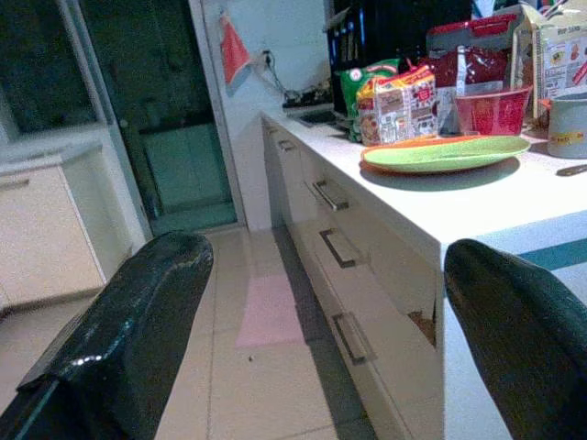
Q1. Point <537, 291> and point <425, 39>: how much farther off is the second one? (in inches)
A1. 30.9

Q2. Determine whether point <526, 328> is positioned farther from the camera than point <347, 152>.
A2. No.

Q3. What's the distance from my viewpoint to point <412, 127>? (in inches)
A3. 29.3

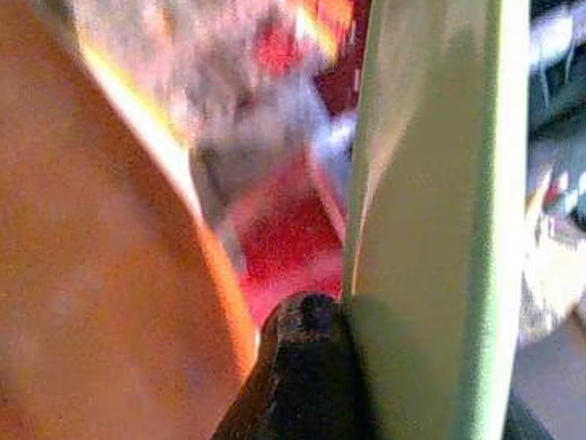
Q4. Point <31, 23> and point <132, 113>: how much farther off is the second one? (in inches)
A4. 3.9

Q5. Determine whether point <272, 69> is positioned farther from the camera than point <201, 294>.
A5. Yes.

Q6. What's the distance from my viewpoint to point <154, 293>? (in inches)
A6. 10.9

